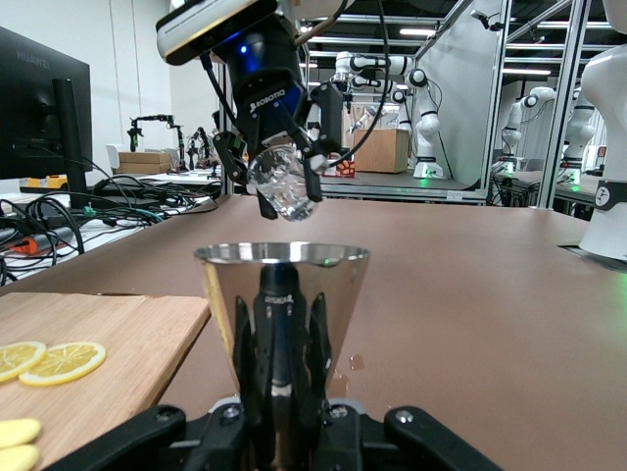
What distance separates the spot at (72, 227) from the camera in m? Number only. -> 0.675
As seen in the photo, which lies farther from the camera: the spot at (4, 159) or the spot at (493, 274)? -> spot at (4, 159)
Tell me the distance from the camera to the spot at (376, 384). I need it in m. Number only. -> 0.324
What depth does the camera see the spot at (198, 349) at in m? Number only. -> 0.365
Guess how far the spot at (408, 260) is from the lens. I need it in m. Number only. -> 0.683
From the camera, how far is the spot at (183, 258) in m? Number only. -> 0.650
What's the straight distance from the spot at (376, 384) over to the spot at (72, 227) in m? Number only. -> 0.619
